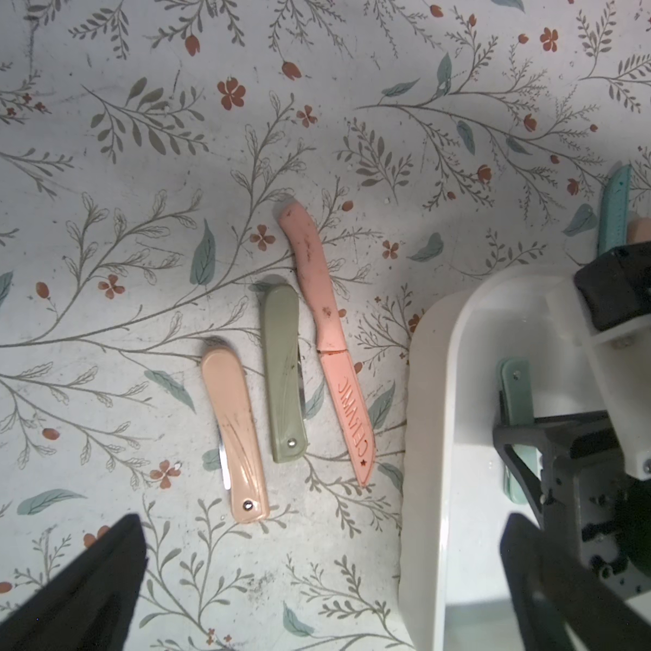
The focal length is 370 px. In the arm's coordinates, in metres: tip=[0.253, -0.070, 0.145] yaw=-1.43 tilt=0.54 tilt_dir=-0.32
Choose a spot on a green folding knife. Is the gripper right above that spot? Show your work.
Green folding knife: pixel (282, 372)
Where the gripper would land: (266, 416)
Offset right in the picture ~ 0.010 m
Offset up in the picture ~ 0.025 m
Picture right, in the arm's axes = (cos(yaw), sin(yaw)) = (cos(-1.43), sin(-1.43)) = (0.140, -0.990)
Picture up, in the arm's axes = (-sin(yaw), cos(yaw)) = (0.990, 0.140)
Move = offset right * picture right + offset up * picture up = 0.010 * (0.140, -0.990) + 0.025 * (0.990, 0.140) = (0.026, -0.006) m
New position = tip + move = (0.253, -0.070) + (0.026, -0.006) = (0.279, -0.076) m
Distance to move = sqrt(0.026**2 + (-0.006)**2) = 0.027 m
Lined up (within 0.02 m)? 0.027 >= 0.02, so no
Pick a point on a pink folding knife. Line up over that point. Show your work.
Pink folding knife: pixel (235, 434)
Where the gripper would land: (266, 416)
Offset right in the picture ~ -0.018 m
Offset up in the picture ~ -0.009 m
Picture right, in the arm's axes = (cos(yaw), sin(yaw)) = (cos(-1.43), sin(-1.43)) = (0.140, -0.990)
Picture up, in the arm's axes = (-sin(yaw), cos(yaw)) = (0.990, 0.140)
Move = offset right * picture right + offset up * picture up = -0.018 * (0.140, -0.990) + (-0.009) * (0.990, 0.140) = (-0.011, 0.017) m
New position = tip + move = (0.253, -0.070) + (-0.011, 0.017) = (0.242, -0.053) m
Distance to move = sqrt((-0.011)**2 + 0.017**2) = 0.02025 m
Lined up before the move (within 0.02 m)? 0.02025 >= 0.02, so no
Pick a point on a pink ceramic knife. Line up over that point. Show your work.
Pink ceramic knife: pixel (337, 349)
Where the gripper would land: (266, 416)
Offset right in the picture ~ 0.044 m
Offset up in the picture ~ 0.037 m
Picture right, in the arm's axes = (cos(yaw), sin(yaw)) = (cos(-1.43), sin(-1.43)) = (0.140, -0.990)
Picture up, in the arm's axes = (-sin(yaw), cos(yaw)) = (0.990, 0.140)
Move = offset right * picture right + offset up * picture up = 0.044 * (0.140, -0.990) + 0.037 * (0.990, 0.140) = (0.043, -0.038) m
New position = tip + move = (0.253, -0.070) + (0.043, -0.038) = (0.296, -0.108) m
Distance to move = sqrt(0.043**2 + (-0.038)**2) = 0.057 m
Lined up before the move (within 0.02 m)? 0.057 >= 0.02, so no
